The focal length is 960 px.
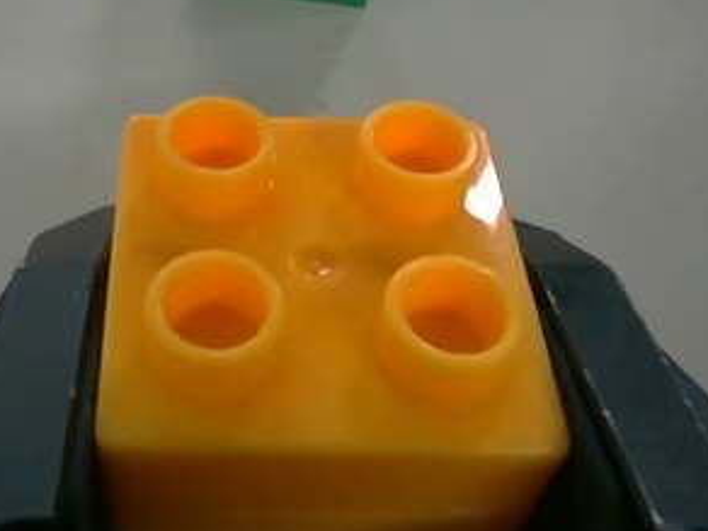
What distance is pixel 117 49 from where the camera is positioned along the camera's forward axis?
157 mm

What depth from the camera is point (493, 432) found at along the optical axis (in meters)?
0.068

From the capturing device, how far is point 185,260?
67 mm

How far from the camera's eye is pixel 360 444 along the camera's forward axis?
0.066 metres

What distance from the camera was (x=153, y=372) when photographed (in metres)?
0.066

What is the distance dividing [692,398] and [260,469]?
0.099ft

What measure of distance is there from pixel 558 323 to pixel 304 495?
0.93 inches

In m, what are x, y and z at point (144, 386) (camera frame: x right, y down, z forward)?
(-0.015, 0.008, 0.066)

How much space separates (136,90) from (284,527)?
0.319ft

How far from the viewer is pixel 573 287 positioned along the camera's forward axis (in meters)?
0.081

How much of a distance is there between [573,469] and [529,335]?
10mm

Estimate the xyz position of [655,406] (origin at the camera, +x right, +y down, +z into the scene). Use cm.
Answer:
(2.0, 0.9, 6.9)

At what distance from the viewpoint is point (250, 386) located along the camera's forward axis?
0.066 metres

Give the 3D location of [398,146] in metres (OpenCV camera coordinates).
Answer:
(0.004, -0.010, 0.084)

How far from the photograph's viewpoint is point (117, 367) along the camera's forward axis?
6.7 centimetres

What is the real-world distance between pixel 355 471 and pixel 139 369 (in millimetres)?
16

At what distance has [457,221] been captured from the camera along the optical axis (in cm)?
8.1
